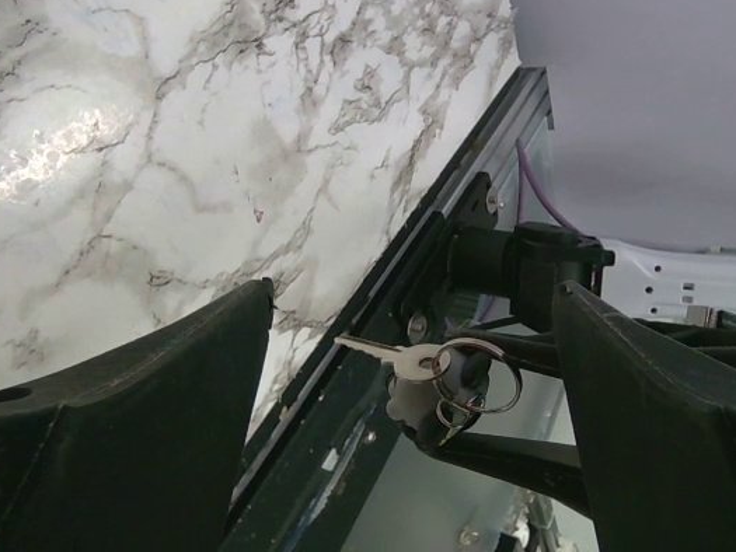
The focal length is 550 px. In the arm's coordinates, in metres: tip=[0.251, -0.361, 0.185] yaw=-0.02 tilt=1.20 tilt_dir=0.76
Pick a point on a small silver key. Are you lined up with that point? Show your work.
Small silver key: at (412, 362)
Going straight down, the gripper lands at: (70, 239)
Offset right in the picture: about -0.004 m
Offset up in the picture: about -0.019 m
Picture right, in the arm's axes = (cos(yaw), sin(yaw)) = (cos(-0.02), sin(-0.02)) = (1.000, -0.020)
Picture up, in the arm's axes = (-sin(yaw), cos(yaw)) = (0.020, 1.000)
Move = offset right * picture right + offset up * picture up = -0.004 * (1.000, -0.020) + (-0.019) * (0.020, 1.000) = (-0.004, -0.019) m
New position = tip + move = (0.251, -0.361) + (-0.004, -0.019) = (0.247, -0.380) m
Length of the move = sqrt((-0.004)^2 + (-0.019)^2) = 0.019 m
Lined up (within 0.02 m)? 0.019 < 0.02, so yes
